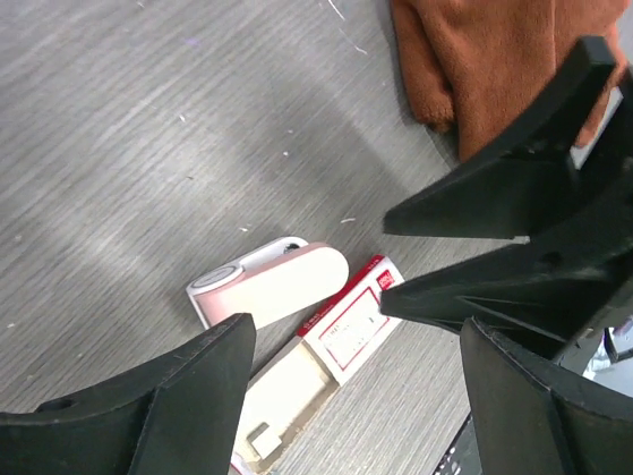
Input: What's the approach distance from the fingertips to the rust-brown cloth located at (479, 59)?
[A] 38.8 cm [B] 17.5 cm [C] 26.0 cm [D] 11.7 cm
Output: B
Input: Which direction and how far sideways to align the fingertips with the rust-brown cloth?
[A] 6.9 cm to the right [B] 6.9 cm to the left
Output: A
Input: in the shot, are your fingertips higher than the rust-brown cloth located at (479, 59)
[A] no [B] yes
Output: A
